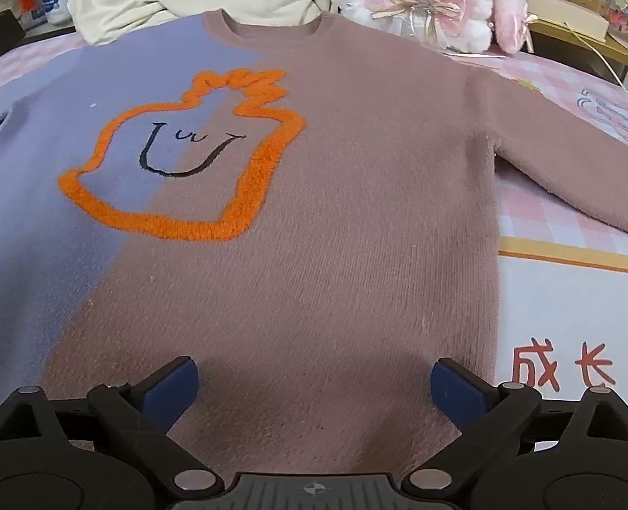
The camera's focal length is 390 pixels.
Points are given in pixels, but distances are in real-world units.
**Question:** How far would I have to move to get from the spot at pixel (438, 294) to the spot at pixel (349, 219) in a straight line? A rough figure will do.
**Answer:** The distance is about 0.06 metres.

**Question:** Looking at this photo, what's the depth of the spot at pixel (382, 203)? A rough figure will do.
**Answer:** The spot at pixel (382, 203) sits about 0.20 metres away.

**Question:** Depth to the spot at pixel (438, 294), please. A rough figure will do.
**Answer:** Close to 0.17 metres.

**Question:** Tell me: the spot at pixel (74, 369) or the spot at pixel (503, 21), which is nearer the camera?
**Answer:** That's the spot at pixel (74, 369).

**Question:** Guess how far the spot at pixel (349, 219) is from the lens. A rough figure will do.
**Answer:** About 0.20 metres from the camera.

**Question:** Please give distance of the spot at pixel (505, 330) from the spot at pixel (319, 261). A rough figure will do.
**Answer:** Close to 0.09 metres.

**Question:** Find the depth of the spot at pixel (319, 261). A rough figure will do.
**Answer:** I'd say 0.18 metres.

